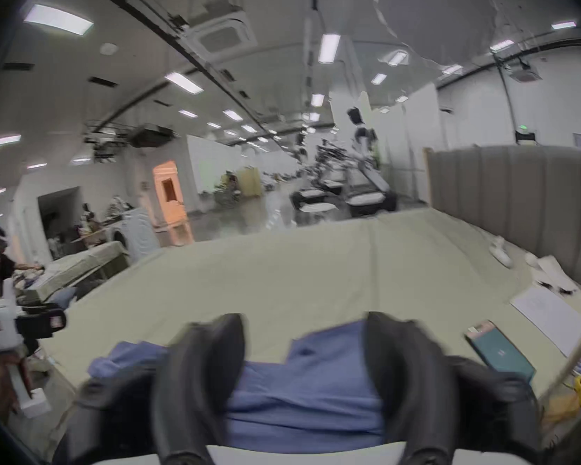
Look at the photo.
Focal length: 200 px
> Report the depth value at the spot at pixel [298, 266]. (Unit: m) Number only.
0.715
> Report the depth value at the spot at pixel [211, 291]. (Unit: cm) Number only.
64.1
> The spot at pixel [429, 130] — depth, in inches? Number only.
84.0
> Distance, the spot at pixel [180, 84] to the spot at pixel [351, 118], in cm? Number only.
380.5
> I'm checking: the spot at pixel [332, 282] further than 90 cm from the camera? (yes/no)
No.
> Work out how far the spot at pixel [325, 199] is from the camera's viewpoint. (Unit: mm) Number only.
4149
